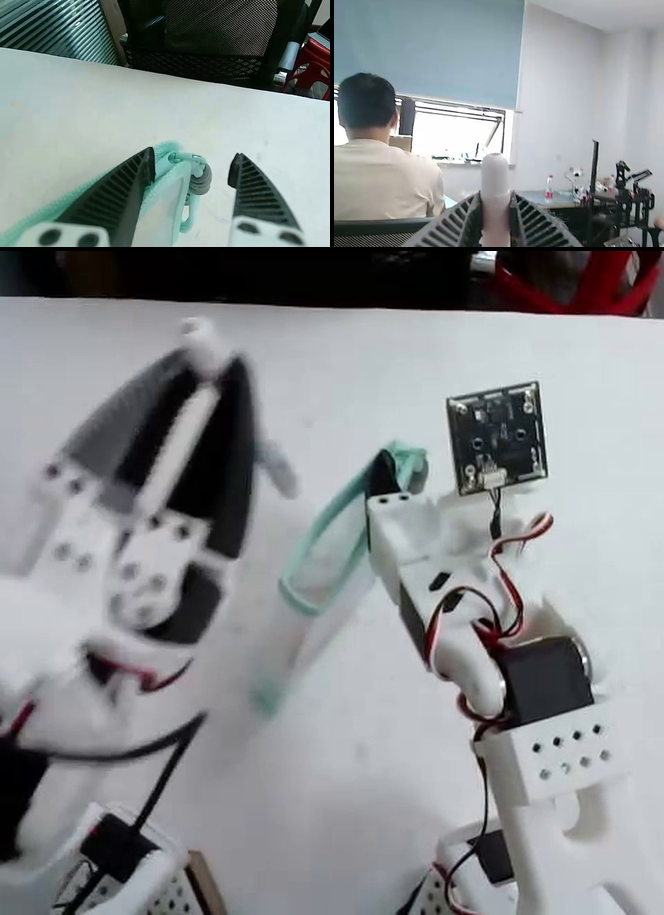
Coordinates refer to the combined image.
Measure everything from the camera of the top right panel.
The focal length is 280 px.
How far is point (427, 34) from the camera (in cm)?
218.3
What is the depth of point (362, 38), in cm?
198.6
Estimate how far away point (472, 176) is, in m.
2.480
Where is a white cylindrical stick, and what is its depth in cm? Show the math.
Position in the image: (494, 180)
Opposite edges: (483, 222), (508, 222)
Apparent size = 508 − 483 = 25 px
True size ≈ 1.1 cm
Depth = focal length × true size ÷ apparent size = 280 × 1.1 ÷ 25 = 12.3 cm
